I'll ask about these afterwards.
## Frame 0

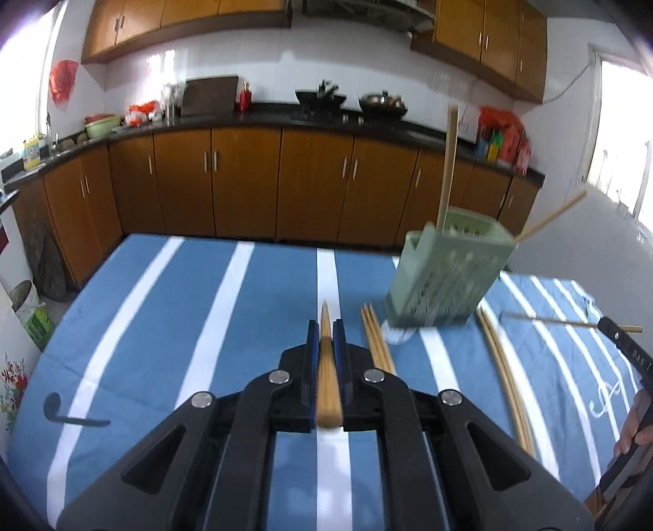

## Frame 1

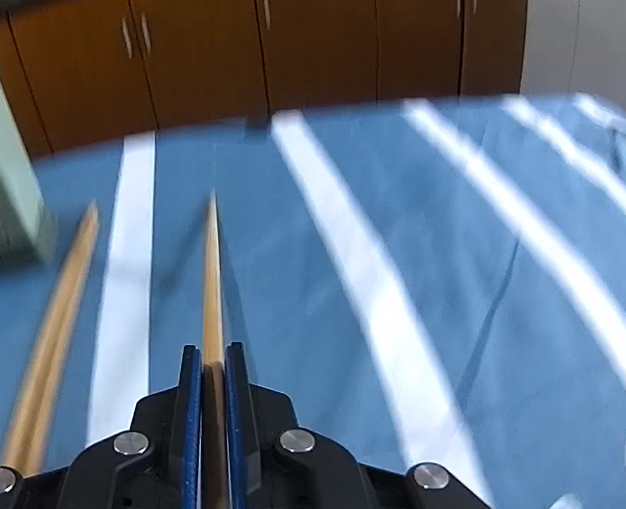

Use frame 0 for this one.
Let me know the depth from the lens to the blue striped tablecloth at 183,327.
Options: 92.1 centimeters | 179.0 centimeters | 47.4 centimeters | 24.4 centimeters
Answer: 24.4 centimeters
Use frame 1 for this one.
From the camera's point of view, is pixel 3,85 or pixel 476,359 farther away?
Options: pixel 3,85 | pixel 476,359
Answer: pixel 3,85
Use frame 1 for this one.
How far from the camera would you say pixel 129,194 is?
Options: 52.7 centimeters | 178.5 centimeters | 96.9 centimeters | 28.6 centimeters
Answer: 28.6 centimeters
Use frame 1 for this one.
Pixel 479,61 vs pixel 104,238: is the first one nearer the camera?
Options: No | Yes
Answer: No
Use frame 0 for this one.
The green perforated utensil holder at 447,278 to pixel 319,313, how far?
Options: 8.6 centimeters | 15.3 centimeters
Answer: 15.3 centimeters
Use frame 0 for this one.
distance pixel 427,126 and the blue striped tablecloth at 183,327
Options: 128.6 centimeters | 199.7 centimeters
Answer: 199.7 centimeters
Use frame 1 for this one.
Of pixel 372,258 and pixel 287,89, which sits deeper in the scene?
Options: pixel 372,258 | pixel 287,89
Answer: pixel 287,89
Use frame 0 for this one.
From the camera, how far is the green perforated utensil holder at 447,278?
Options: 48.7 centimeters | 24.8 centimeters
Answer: 24.8 centimeters
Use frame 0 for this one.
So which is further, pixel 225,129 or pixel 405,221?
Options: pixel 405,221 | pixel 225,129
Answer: pixel 405,221
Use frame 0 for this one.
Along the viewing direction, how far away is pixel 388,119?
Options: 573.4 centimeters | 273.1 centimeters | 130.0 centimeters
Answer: 130.0 centimeters
